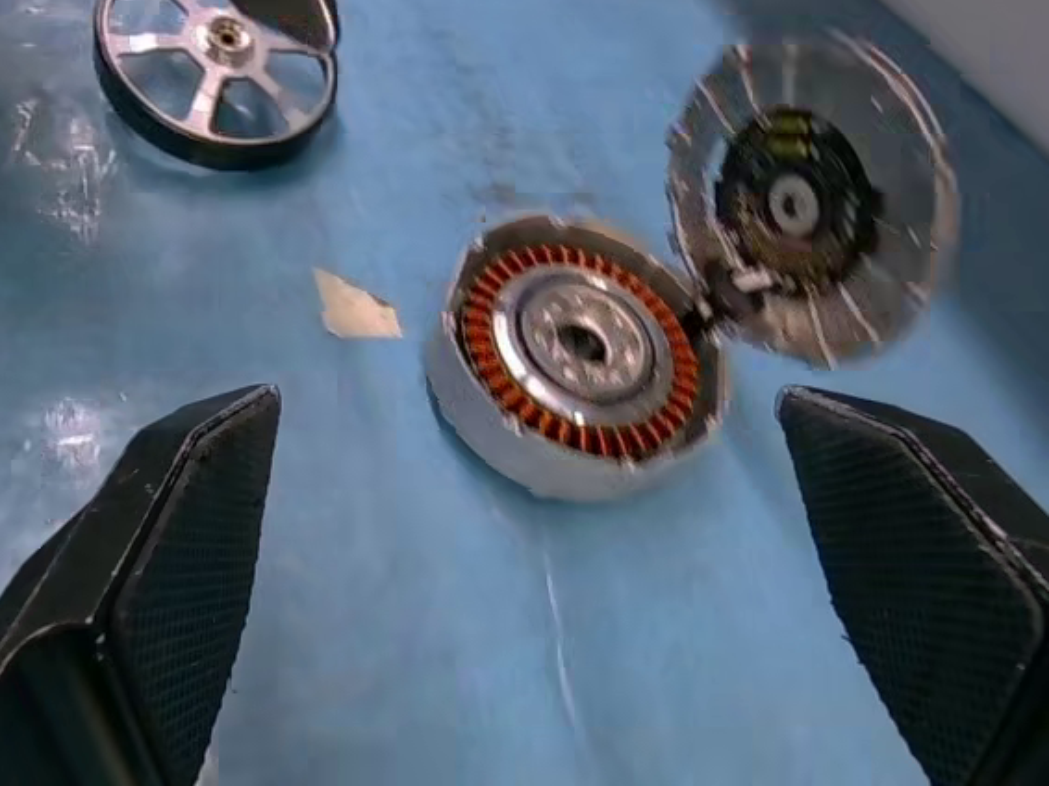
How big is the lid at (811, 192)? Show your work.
Physical size: about 8.8 cm
Edges: (792, 40), (834, 363)
Size in the image = sqrt((834 - 792)^2 + (363 - 40)^2) = 326 px
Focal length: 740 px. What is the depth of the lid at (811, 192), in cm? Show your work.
Distance from the camera = focal length * physical size / size in the image = 740 * 8.8 / 326 = 20.0 cm
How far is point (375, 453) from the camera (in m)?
0.219
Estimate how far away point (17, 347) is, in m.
0.206
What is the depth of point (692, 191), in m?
0.235
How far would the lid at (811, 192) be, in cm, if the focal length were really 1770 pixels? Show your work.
Distance from the camera = focal length * physical size / size in the image = 1770 * 8.8 / 326 = 47.8 cm
